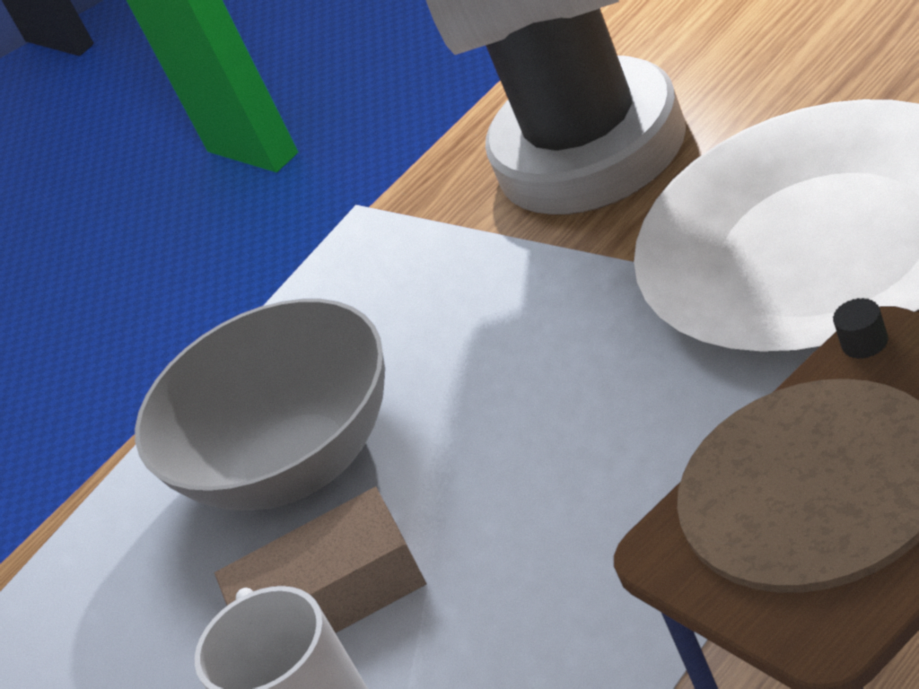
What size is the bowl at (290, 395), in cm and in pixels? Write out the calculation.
Actual size: about 15.5 cm
Opposite edges: (147, 467), (381, 351)
Size in the image = sqrt((381 - 147)^2 + (467 - 351)^2) = 261 px
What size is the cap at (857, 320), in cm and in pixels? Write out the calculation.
Actual size: about 2.2 cm
Opposite edges: (851, 300), (869, 356)
Size in the image = sqrt((869 - 851)^2 + (356 - 300)^2) = 59 px
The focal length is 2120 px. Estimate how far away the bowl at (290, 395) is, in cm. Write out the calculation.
Depth = focal length * actual size / size in the image = 2120 * 15.5 / 261 = 125.9 cm
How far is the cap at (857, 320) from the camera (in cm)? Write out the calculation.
Depth = focal length * actual size / size in the image = 2120 * 2.2 / 59 = 79.1 cm
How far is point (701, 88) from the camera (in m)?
1.438
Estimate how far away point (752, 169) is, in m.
1.330
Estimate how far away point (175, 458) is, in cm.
128.9
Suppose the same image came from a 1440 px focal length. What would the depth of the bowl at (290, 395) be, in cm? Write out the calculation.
Depth = focal length * actual size / size in the image = 1440 * 15.5 / 261 = 85.5 cm
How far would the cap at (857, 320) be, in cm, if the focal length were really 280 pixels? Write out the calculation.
Depth = focal length * actual size / size in the image = 280 * 2.2 / 59 = 10.4 cm
